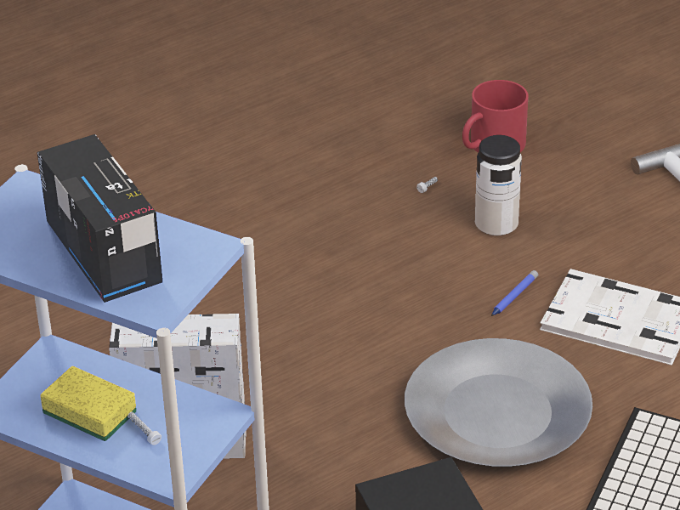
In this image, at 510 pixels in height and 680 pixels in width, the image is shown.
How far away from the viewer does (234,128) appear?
303.6 cm

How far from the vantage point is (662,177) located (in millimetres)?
2915

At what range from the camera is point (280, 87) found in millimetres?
3127

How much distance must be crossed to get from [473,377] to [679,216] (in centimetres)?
47.8

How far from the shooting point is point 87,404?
213.1 centimetres

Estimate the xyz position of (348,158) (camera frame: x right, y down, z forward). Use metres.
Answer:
(0.012, -0.149, 2.968)

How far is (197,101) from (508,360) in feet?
2.60

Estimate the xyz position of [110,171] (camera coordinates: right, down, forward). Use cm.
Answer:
(-23.4, -8.5, 195.9)

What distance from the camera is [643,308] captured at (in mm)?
2656

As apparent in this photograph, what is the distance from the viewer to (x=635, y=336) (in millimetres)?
2610

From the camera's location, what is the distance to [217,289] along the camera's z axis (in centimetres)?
272.5

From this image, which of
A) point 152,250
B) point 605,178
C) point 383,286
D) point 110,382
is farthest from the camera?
point 605,178

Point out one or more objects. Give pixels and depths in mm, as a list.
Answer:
- plate [498, 402]: 2525 mm
- box [100, 218]: 1897 mm

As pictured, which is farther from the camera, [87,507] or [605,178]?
[605,178]

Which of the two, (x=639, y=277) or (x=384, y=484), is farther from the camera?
(x=639, y=277)

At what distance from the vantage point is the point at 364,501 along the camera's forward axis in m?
2.30

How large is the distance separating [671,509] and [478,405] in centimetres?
30.4

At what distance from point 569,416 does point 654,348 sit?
0.593 feet
